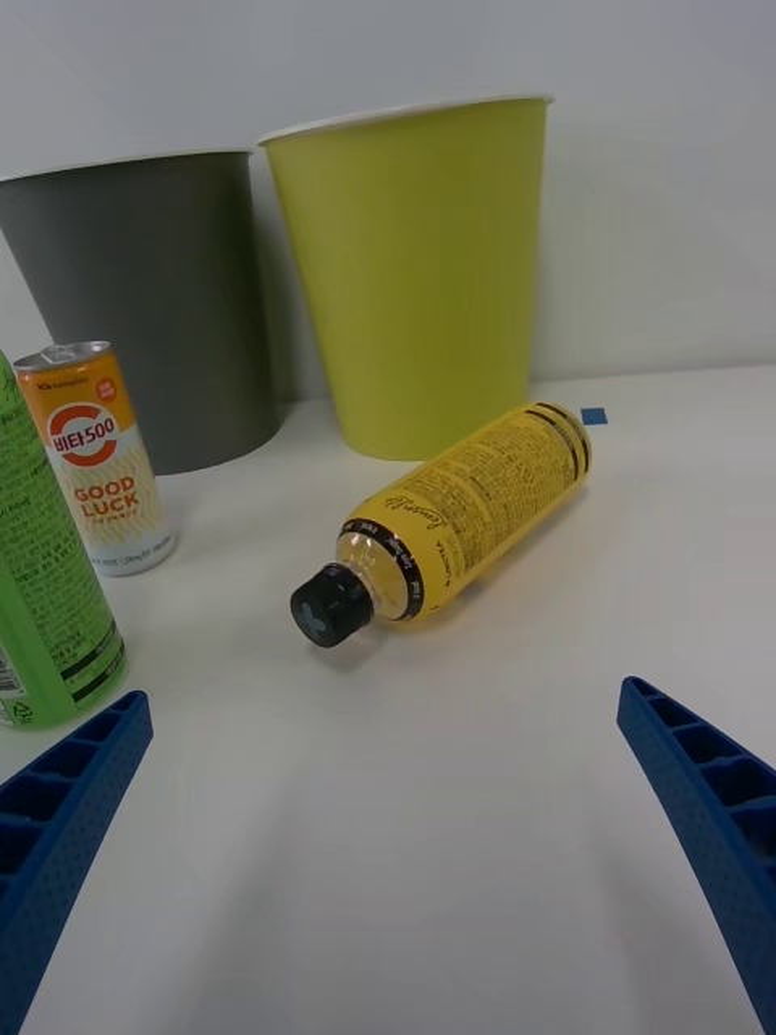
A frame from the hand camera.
(1) To touch the yellow bottle seen at x=421, y=540 and then the green bottle seen at x=60, y=641, should the gripper travel to the right or left?
Solution: left
(2) If the gray bin seen at x=173, y=267 were pushed sideways toward the image's nearest edge, would it go right or left?
Solution: left
(3) Which way would a fan aimed from the yellow bottle seen at x=421, y=540 at the green bottle seen at x=60, y=641 push the air, right or left as seen by the camera?
Solution: left
